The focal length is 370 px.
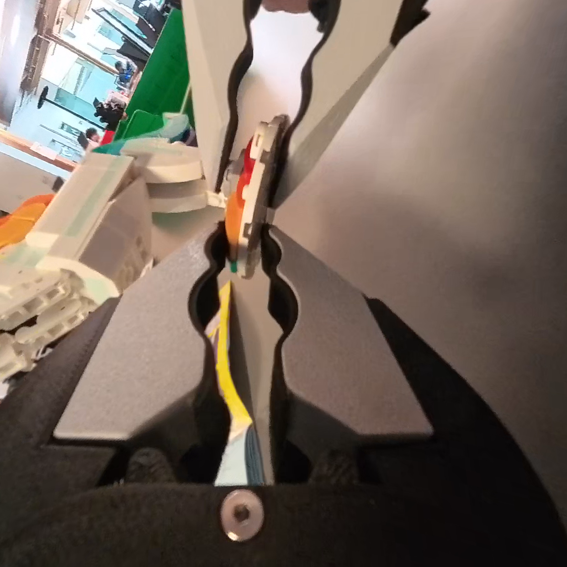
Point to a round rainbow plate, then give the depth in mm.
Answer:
(251,200), 115 mm

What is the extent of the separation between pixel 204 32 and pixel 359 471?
12.5cm

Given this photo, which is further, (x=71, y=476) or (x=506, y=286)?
(x=506, y=286)

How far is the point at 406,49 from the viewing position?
0.216 m

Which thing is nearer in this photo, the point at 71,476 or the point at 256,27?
the point at 71,476

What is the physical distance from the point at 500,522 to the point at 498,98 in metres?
0.159

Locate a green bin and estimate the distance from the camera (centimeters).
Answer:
(159, 77), 59.6 centimeters

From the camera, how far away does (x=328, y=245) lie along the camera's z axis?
0.214 meters

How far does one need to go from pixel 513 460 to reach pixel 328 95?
10.8 cm

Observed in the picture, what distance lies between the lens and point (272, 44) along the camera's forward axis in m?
0.415

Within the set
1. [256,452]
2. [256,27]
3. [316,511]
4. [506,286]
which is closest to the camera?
[316,511]

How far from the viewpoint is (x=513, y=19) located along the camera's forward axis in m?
0.164

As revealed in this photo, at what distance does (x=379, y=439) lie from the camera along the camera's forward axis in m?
0.067

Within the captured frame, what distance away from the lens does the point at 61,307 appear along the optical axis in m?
0.109

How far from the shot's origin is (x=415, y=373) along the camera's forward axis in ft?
0.262

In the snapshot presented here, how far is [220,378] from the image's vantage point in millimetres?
234

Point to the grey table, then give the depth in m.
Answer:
[520,157], 0.143 m

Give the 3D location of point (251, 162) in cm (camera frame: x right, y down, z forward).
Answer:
(-1.1, -4.0, 11.9)

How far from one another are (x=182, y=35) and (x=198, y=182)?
1.729ft

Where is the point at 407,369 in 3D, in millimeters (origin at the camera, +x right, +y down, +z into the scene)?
(25, 17, 80)
